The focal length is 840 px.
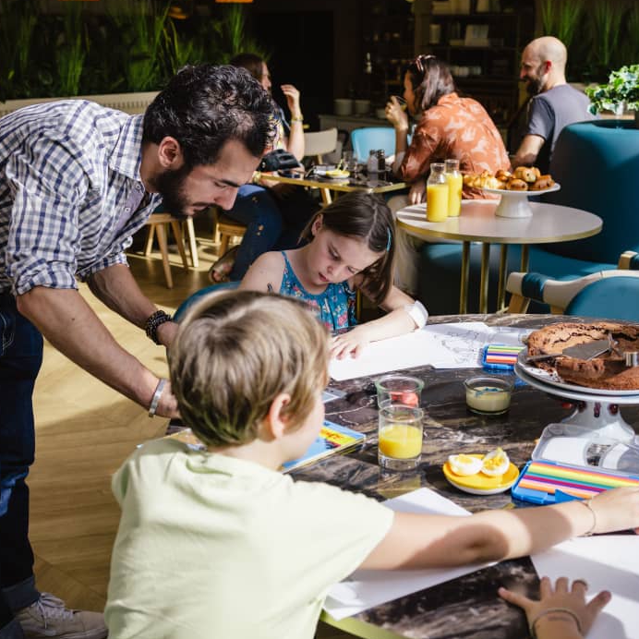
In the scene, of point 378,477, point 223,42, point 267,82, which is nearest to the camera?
point 378,477

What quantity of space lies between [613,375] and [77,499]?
1946mm

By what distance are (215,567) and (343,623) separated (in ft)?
0.61

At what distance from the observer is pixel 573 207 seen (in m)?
4.33

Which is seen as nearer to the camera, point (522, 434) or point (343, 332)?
point (522, 434)

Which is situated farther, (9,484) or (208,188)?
(9,484)

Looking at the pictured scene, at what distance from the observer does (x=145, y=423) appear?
3359 millimetres

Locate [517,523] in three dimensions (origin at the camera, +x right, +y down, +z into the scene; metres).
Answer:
(0.27, 0.28, 1.15)

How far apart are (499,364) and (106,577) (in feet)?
4.25

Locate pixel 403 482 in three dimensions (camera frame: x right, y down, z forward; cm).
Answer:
(14, 26, 135)

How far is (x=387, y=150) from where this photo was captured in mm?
6046

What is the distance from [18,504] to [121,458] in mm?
1011

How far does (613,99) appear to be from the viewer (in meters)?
4.09

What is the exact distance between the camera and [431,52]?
9.42m

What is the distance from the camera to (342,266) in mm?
2240

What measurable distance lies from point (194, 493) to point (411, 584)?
0.31 metres

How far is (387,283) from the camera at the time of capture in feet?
7.88

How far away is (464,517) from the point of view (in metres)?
1.16

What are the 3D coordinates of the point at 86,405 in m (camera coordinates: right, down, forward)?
(-0.99, 0.37, 3.56)

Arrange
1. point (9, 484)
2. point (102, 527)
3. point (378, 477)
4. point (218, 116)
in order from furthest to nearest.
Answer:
point (102, 527)
point (9, 484)
point (218, 116)
point (378, 477)

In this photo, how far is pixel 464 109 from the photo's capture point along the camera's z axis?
14.7 ft

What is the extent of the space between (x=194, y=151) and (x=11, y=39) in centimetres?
496

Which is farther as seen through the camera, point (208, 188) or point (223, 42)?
point (223, 42)
